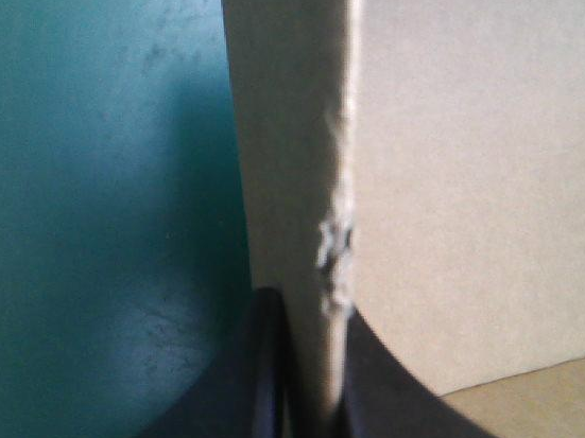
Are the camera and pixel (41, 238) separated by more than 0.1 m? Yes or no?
yes
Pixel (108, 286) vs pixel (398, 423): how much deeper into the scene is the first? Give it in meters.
Pixel (108, 286) is 0.168 m farther back.
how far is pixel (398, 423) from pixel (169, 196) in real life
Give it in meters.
Estimated: 0.189 m.
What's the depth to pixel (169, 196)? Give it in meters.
Its depth is about 0.241 m.
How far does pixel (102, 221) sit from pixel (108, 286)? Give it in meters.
Approximately 0.029 m.
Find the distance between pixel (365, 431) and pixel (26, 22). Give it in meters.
Somewhere around 0.217 m.
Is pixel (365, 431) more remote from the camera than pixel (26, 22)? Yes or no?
no
